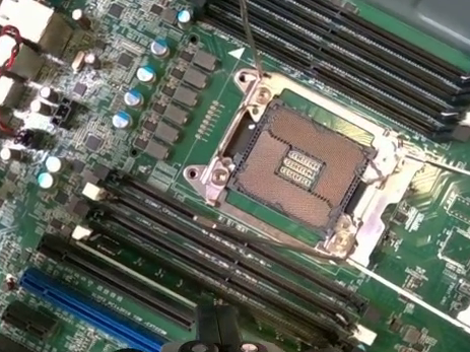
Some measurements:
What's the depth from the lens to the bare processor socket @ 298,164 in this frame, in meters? about 0.206 meters
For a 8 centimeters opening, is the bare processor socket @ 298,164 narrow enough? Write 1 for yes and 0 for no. 1
